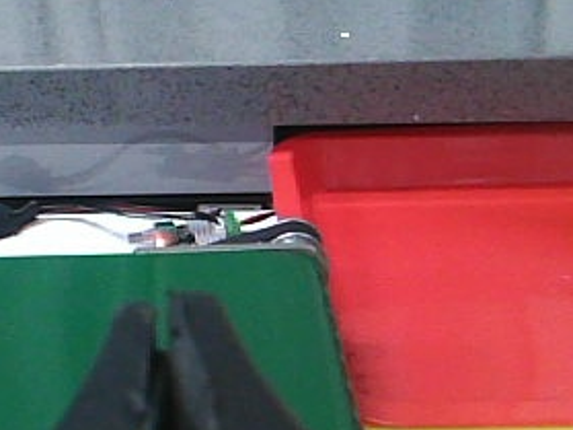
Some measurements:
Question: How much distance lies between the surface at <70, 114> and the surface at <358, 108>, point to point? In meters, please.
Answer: 0.165

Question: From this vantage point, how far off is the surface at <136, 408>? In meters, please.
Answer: 0.089

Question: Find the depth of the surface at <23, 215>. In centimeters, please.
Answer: 59.1

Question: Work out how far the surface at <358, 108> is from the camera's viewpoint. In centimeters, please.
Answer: 57.9

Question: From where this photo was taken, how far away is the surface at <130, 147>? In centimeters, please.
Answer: 60.2

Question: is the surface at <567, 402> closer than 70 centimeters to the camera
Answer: Yes

